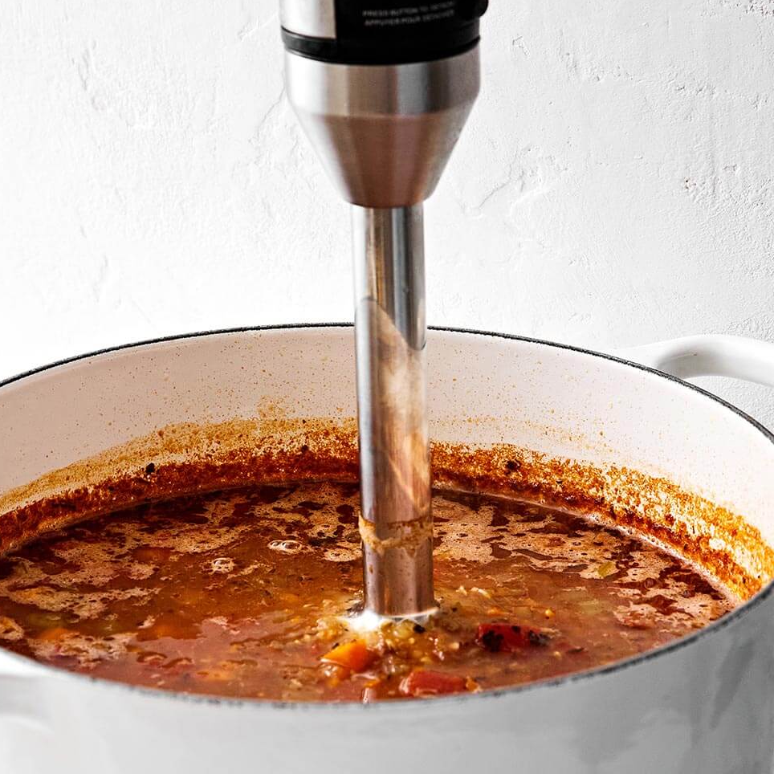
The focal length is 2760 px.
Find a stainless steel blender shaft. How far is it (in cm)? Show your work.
Position in the image: (393, 410)
Edges: (387, 210), (399, 615)
Size in pixels = sqrt((399 - 387)^2 + (615 - 210)^2) = 405 px
Real size: about 13.5 cm
Depth = focal length * real size / size in pixels = 2760 * 13.5 / 405 = 92.0 cm
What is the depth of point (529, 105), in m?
1.23
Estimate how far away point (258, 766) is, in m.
0.81
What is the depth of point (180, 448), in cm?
113.8
